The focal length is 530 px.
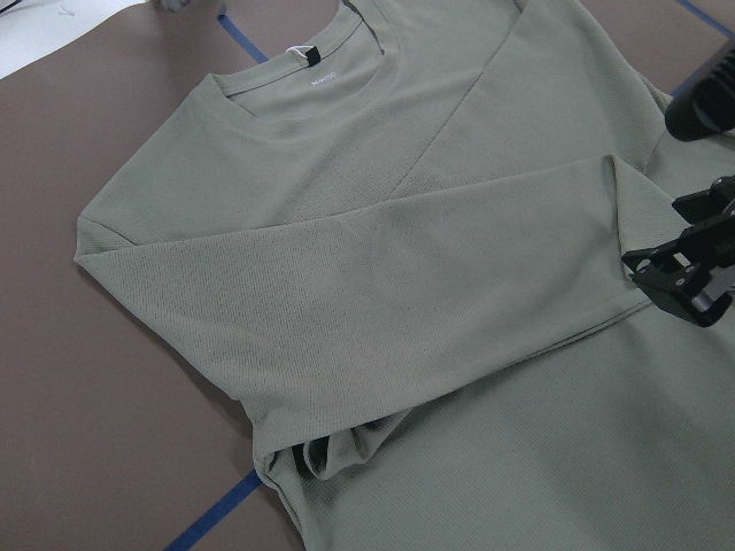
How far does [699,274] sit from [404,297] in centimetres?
18.9

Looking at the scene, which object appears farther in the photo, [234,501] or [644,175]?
[644,175]

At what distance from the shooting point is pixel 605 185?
451mm

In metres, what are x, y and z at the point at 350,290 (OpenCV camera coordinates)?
(-0.013, 0.009, 0.400)

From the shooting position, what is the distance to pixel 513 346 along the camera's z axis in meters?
0.385

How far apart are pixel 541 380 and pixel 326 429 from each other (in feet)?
0.522

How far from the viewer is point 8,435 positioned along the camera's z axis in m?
0.345

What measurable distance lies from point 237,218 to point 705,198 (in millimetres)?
320

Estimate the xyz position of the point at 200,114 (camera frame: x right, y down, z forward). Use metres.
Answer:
(-0.142, -0.140, 0.454)

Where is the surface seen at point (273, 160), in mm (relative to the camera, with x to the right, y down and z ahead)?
(-78, -98, 442)

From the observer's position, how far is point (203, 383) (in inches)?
14.44

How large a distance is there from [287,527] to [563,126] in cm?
39.7

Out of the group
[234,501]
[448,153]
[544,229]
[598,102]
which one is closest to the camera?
[234,501]

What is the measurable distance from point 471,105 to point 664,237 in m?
0.198

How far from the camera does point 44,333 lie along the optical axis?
37.3cm

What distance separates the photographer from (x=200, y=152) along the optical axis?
441 millimetres

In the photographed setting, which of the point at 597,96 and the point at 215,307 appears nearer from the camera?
the point at 215,307

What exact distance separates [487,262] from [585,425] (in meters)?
0.136

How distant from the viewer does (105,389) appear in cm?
36.0

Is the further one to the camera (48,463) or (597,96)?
(597,96)

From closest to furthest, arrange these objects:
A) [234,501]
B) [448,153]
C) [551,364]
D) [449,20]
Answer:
[234,501]
[551,364]
[448,153]
[449,20]

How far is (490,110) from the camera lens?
1.577ft

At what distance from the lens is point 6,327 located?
0.373m
